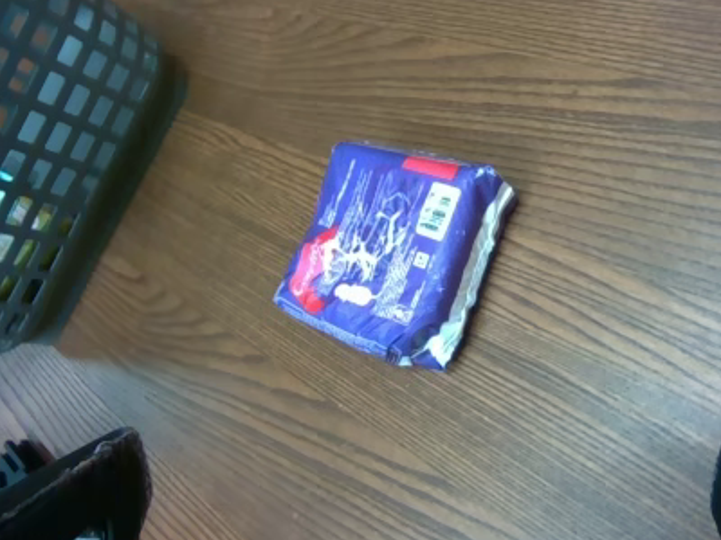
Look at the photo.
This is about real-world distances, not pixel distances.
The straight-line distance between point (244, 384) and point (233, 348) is 3 cm.
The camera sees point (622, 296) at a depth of 33 cm.
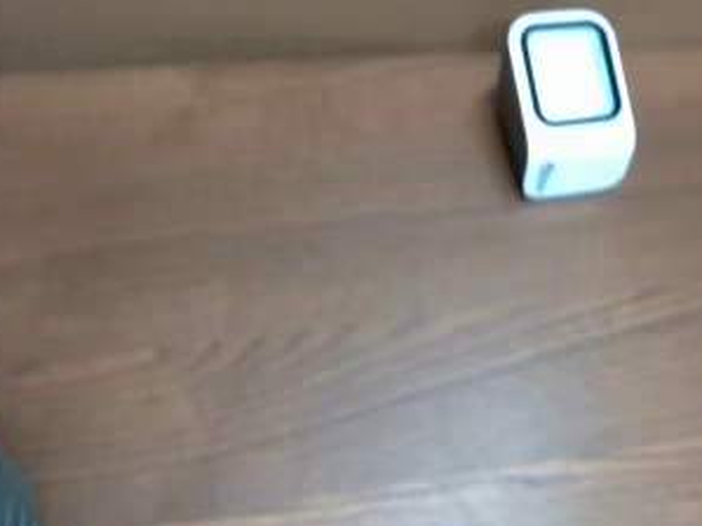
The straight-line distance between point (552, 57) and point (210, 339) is 33 cm.
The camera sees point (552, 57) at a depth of 58 cm.
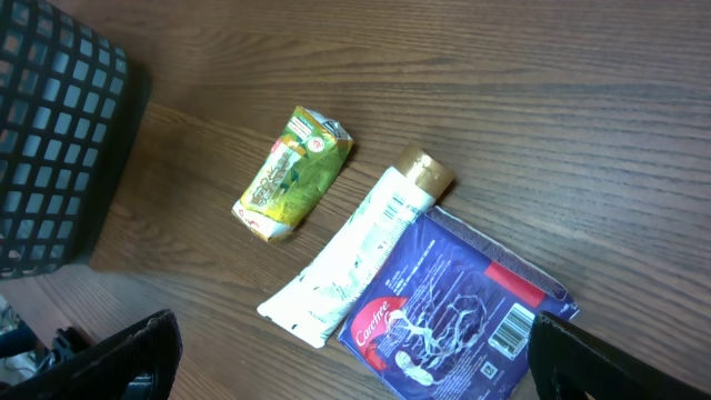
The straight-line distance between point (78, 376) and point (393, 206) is 24 cm.
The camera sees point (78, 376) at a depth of 6 cm.
